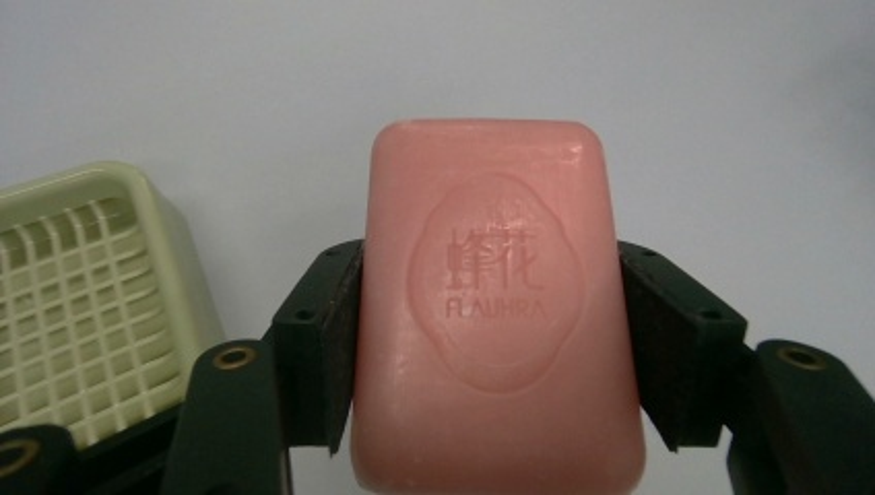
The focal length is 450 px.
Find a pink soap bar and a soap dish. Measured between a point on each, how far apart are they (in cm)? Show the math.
Pink soap bar: at (496, 403), depth ≈ 7.0 cm
Soap dish: at (110, 322), depth ≈ 16.6 cm
Gap in the image plane ≈ 13.1 cm
Depth gap = 16.6 - 7.0 = 9.6 cm
Distance = sqrt(gap in the image plane^2 + depth gap^2) = sqrt(13.1^2 + 9.6^2) = 16.2 cm
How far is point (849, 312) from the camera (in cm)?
20.7
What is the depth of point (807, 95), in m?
0.275
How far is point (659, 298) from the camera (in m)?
0.073
